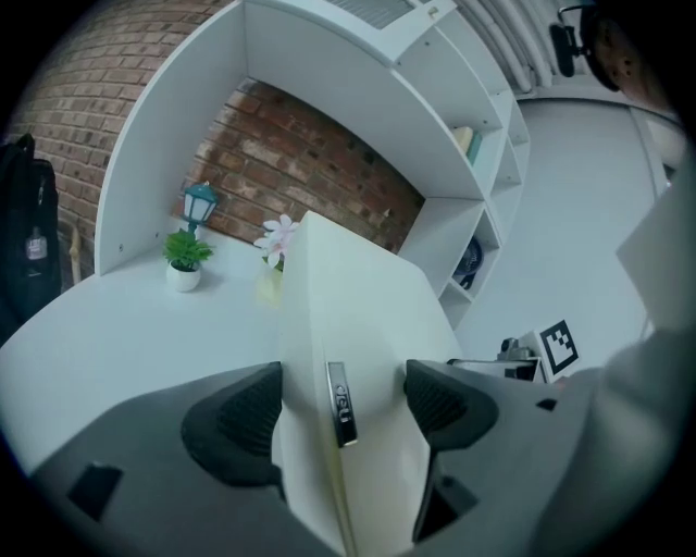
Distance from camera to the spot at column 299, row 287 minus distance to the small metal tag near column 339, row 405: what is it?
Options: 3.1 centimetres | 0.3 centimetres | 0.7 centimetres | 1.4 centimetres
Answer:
3.1 centimetres
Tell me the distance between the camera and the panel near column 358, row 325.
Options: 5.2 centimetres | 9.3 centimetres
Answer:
9.3 centimetres
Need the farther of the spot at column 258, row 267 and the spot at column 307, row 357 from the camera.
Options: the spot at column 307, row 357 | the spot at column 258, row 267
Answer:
the spot at column 258, row 267
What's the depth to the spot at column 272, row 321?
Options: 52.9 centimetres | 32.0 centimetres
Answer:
32.0 centimetres
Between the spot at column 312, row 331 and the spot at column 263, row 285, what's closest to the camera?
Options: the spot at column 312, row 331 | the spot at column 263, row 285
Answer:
the spot at column 312, row 331
